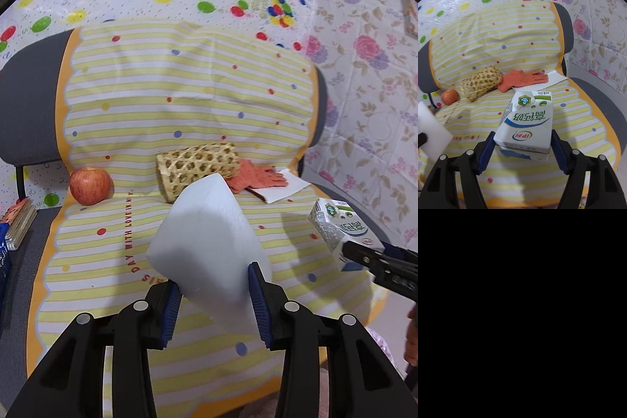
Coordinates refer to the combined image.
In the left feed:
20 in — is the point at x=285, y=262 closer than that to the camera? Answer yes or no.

Yes.

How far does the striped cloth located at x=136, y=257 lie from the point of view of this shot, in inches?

Somewhere near 8.8 in.

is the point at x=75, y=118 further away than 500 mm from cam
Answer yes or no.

No.

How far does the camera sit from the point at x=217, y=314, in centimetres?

About 10.6 cm.

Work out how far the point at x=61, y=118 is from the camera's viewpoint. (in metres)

0.249 m or so.

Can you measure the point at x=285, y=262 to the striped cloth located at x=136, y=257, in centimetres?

About 19.1 cm.

